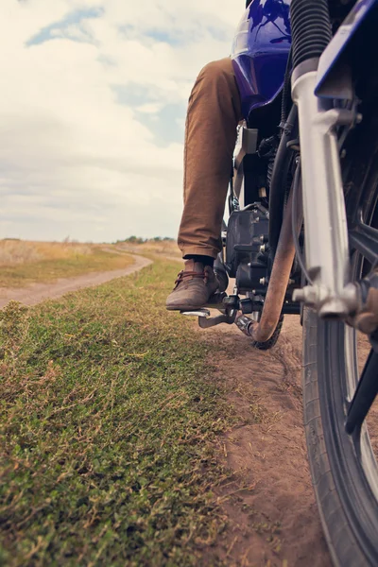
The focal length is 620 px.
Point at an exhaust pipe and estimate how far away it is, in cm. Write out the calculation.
Pixel: (277, 271)
Endpoints: (258, 341), (300, 167)
Apparent size = √((300 − 258)² + (341 − 167)²) = 179 px
Actual size ≈ 35.6 cm
Depth = focal length × actual size / apparent size = 620 × 35.6 / 179 = 123.3 cm
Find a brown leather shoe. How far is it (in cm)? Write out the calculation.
Pixel: (192, 287)
Endpoints: (173, 310), (210, 266)
Apparent size = √((210 − 173)² + (310 − 266)²) = 57 px
Actual size ≈ 13.1 cm
Depth = focal length × actual size / apparent size = 620 × 13.1 / 57 = 142.5 cm
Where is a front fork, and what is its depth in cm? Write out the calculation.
Pixel: (322, 200)
Endpoints: (313, 70), (332, 316)
Apparent size = √((332 − 313)² + (316 − 70)²) = 247 px
Actual size ≈ 33.4 cm
Depth = focal length × actual size / apparent size = 620 × 33.4 / 247 = 83.8 cm
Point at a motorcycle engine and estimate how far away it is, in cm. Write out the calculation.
Pixel: (248, 247)
Endpoints: (245, 292), (249, 205)
Apparent size = √((249 − 245)² + (292 − 205)²) = 87 px
Actual size ≈ 20.4 cm
Depth = focal length × actual size / apparent size = 620 × 20.4 / 87 = 145.4 cm
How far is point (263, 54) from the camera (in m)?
1.28
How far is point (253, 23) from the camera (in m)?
1.30
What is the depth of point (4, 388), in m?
1.26
